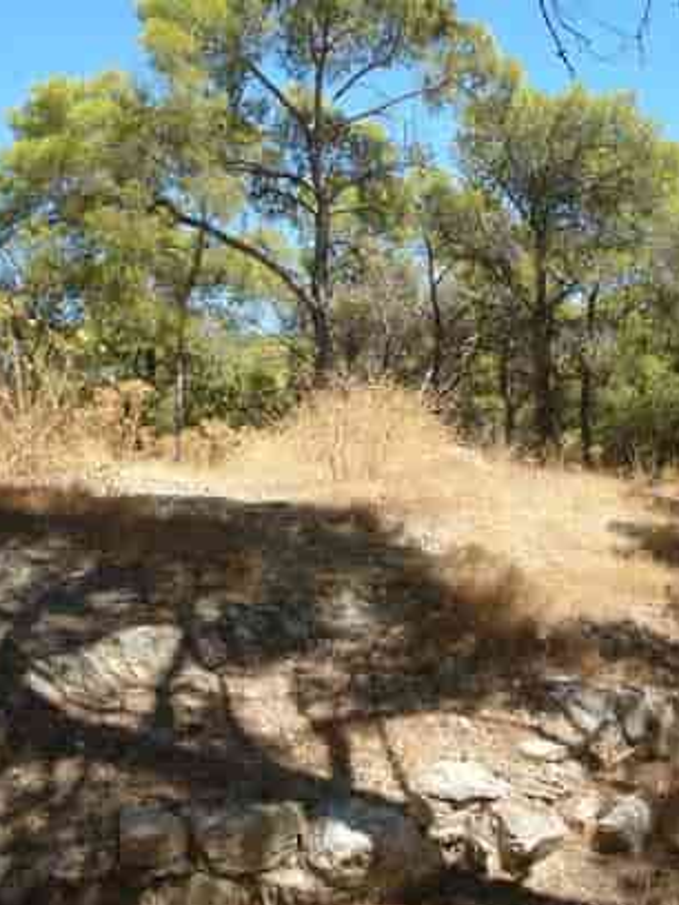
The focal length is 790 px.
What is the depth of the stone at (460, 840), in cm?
262.7
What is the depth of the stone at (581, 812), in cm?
287.3
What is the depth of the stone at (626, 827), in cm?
277.0
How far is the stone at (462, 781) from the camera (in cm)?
287.7
